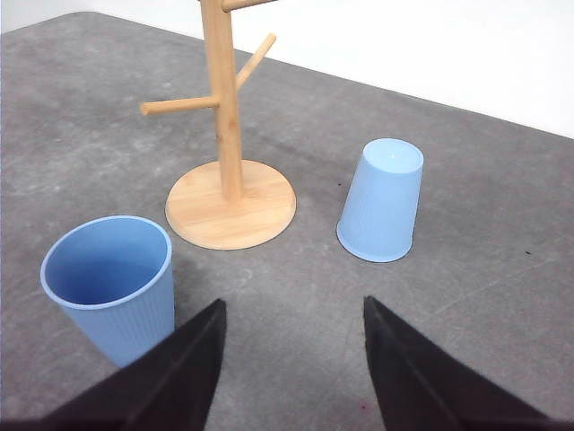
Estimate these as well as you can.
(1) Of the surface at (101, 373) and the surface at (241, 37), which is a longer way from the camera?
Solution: The surface at (241, 37), it's more distant.
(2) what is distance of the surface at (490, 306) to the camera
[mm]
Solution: Around 391 millimetres.
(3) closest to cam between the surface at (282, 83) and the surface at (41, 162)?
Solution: That would be the surface at (41, 162).
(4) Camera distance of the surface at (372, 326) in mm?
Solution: I'd estimate 110 millimetres.
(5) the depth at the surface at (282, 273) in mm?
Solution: Approximately 410 millimetres.
